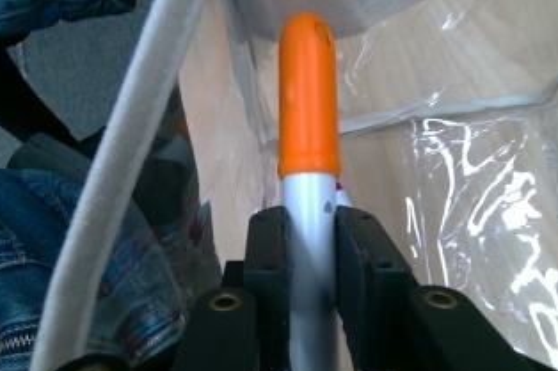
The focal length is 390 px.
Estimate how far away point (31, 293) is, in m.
0.228
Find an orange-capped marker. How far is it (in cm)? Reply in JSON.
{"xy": [308, 139], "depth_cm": 10.2}
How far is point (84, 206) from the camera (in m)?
0.074
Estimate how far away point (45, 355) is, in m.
0.059
